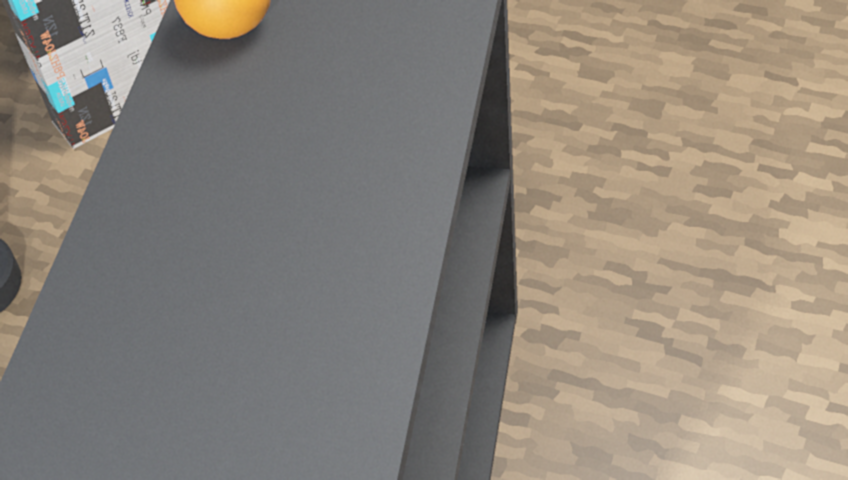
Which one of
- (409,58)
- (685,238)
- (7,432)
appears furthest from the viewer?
(685,238)

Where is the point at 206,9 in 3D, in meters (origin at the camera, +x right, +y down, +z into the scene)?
(-0.140, -0.148, 0.848)

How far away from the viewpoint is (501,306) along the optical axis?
1.21 meters

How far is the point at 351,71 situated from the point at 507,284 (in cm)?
37.3

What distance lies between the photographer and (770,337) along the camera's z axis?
119.1cm

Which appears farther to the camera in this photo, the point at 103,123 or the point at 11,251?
the point at 103,123

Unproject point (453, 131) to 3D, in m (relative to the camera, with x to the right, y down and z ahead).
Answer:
(0.018, -0.067, 0.816)

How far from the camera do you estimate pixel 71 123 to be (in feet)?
4.56

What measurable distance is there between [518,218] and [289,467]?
66.6 centimetres

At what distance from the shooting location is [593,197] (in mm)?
1314

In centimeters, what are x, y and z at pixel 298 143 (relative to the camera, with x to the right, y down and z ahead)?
(-7.8, -6.0, 82.0)

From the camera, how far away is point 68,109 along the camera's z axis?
1.38m

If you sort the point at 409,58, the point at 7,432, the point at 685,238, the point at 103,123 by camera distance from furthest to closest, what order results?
the point at 103,123
the point at 685,238
the point at 409,58
the point at 7,432

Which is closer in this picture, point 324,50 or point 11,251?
point 324,50

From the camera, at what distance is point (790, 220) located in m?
1.28

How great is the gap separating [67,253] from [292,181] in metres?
0.14

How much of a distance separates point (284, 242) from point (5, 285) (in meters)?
0.59

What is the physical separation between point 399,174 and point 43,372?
0.24 m

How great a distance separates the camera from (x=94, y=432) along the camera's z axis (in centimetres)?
69.5

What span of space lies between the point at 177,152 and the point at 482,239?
282 mm

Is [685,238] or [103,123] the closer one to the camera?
[685,238]

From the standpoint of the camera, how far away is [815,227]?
1268 mm

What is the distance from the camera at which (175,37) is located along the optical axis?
893mm
